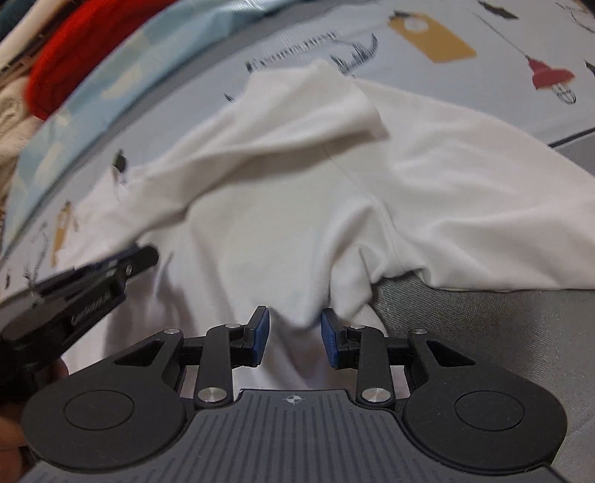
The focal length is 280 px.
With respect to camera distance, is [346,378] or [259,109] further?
[259,109]

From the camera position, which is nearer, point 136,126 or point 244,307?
point 244,307

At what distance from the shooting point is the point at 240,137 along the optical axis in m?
0.205

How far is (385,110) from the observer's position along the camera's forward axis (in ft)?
0.666

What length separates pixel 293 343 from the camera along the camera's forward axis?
0.547 feet

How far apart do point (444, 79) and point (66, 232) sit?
55.7 centimetres

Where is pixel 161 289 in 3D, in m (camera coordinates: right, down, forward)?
(-0.113, 0.034, 0.213)

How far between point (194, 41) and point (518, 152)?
1.606 ft

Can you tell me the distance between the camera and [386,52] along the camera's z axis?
226 mm

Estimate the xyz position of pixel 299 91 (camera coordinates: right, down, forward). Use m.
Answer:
(0.004, -0.130, 0.205)

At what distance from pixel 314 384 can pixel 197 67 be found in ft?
1.465

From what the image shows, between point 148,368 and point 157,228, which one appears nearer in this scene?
point 148,368

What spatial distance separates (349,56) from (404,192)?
180 millimetres

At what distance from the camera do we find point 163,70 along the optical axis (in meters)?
0.375

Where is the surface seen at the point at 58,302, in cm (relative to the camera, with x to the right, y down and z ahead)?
(-11.8, 2.7, 9.9)

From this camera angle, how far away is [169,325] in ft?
0.657

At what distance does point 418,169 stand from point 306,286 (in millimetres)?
113

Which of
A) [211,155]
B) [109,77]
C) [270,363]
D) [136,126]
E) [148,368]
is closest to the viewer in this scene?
[148,368]

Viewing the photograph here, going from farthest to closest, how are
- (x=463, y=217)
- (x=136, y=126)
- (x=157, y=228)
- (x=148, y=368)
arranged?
(x=136, y=126) → (x=157, y=228) → (x=463, y=217) → (x=148, y=368)

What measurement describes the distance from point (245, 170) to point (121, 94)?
42.2 cm

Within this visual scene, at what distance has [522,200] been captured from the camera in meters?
0.141

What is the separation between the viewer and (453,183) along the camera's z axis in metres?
0.164

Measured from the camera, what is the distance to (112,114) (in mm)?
404
